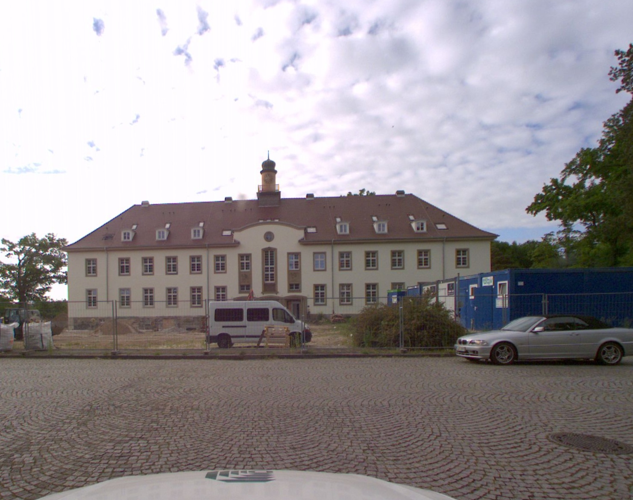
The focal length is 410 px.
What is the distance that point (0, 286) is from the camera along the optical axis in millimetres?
65027

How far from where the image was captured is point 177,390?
7.43 metres

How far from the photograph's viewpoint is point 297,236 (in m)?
50.1

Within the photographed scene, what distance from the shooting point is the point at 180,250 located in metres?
48.3

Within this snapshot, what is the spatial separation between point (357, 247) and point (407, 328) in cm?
3429

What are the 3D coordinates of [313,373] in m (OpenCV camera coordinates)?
(-0.11, 2.99, 10.04)

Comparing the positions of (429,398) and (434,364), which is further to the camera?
(434,364)

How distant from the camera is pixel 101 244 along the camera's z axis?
47.5 meters

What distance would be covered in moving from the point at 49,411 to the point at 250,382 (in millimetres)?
3979

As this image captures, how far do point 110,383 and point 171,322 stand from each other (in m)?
41.6

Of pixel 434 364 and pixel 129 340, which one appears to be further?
pixel 129 340

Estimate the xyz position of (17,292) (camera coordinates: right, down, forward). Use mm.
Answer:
(-55555, 7061, 67621)

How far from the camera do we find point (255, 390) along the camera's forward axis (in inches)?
298

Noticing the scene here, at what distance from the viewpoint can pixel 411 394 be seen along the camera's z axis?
7.59m

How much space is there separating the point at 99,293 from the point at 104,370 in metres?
42.0

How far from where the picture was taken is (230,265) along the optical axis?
48704 mm

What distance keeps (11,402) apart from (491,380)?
9479 millimetres

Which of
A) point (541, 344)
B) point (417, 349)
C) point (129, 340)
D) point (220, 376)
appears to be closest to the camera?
point (220, 376)

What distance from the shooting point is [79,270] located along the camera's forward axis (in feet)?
153

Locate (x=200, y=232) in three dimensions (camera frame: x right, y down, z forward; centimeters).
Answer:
(-1435, -223, 4988)

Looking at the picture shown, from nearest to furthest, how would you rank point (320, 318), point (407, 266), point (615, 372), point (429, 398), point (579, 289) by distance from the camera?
point (429, 398), point (615, 372), point (579, 289), point (320, 318), point (407, 266)

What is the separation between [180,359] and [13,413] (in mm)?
8382

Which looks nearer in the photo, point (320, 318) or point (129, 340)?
point (129, 340)
